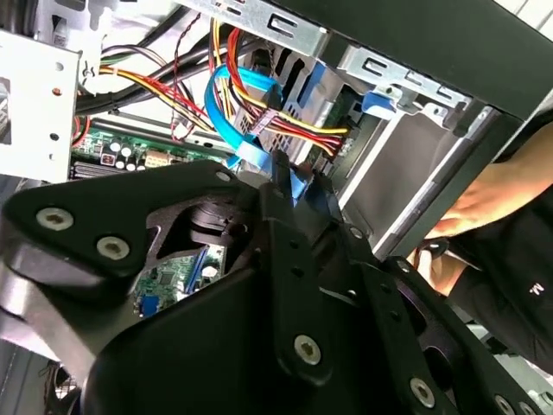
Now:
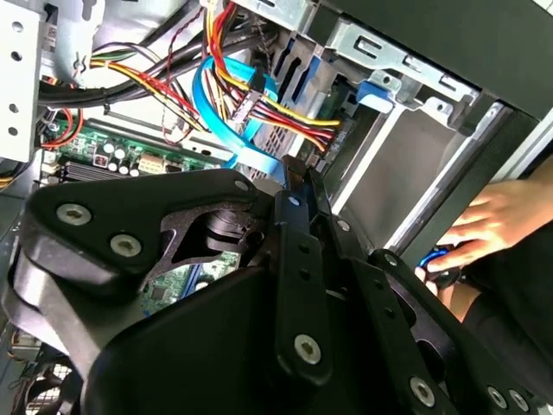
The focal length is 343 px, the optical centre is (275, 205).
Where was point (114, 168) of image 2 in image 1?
[121, 165]
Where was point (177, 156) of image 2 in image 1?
[181, 151]
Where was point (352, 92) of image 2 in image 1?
[358, 101]
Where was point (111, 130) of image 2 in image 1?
[116, 129]
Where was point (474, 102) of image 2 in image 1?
[467, 107]
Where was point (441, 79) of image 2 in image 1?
[439, 90]
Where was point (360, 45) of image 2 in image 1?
[368, 65]
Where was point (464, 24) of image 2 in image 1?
[460, 43]
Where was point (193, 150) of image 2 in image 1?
[196, 143]
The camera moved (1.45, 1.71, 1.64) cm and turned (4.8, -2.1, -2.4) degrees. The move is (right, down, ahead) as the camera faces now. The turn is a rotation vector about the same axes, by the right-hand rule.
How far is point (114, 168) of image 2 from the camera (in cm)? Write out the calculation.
Same point in image 1: (121, 165)
Lens distortion: small
Corrected for the turn = (121, 165) rotated by (-4.8, 2.1, 2.4) degrees = (138, 188)
Disparity in x = 138 - 114 = 24 px
Pixels from centre = 138 - 275 = -137 px
Depth = (focal length * move right - pixels from centre * move ahead) / disparity = (343 * 1.45 - (-137) * 1.64) / 24 = (497.35 - (-224.68)) / 24 = 722.03 / 24 = 30.1 cm
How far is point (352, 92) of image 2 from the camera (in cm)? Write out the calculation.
Same point in image 1: (358, 101)
Lens distortion: small
Corrected for the turn = (358, 101) rotated by (-4.8, 2.1, 2.4) degrees = (373, 135)
Disparity in y = 135 - 92 = 43 px
Pixels from centre = 135 - 205 = -70 px
Depth = (focal length * move down - pixels from centre * move ahead) / disparity = (343 * 1.71 - (-70) * 1.64) / 43 = (586.53 - (-114.8)) / 43 = 701.33 / 43 = 16.3 cm
